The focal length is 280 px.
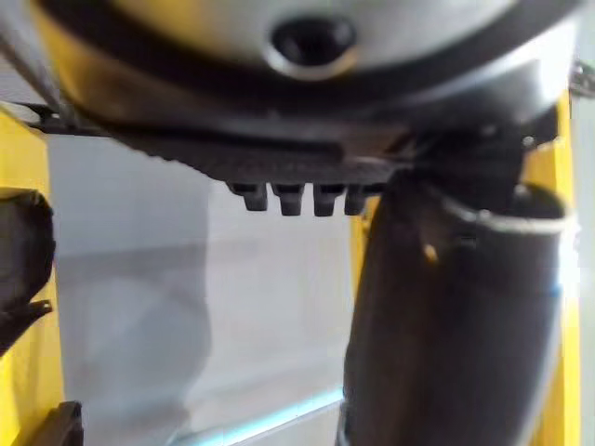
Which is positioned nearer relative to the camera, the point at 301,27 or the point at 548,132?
the point at 301,27

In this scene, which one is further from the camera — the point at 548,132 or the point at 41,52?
the point at 548,132

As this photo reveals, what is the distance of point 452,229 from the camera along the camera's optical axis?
1.80 inches

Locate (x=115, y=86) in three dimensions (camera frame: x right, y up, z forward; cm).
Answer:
(-2.6, 2.0, 3.7)

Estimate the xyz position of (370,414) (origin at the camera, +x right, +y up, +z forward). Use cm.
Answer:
(1.2, -3.5, 5.7)

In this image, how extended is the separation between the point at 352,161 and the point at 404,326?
3.1 centimetres

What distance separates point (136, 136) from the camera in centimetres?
4.2

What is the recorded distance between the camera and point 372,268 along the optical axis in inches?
2.16

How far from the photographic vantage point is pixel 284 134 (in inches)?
1.56

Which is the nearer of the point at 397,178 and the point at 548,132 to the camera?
the point at 397,178

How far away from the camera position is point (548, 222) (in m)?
0.04

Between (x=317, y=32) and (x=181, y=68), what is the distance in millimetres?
18

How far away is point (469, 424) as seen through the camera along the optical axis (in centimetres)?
4.7

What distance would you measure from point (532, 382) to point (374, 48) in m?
0.06

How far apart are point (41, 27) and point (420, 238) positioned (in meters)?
0.06

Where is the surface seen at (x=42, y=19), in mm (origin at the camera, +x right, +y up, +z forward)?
(-33, 27, 33)

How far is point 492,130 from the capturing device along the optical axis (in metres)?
0.04

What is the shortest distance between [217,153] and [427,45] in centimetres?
3.3

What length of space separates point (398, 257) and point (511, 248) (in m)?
0.02

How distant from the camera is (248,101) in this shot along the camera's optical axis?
1.46 inches

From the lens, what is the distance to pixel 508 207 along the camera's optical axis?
0.143 ft
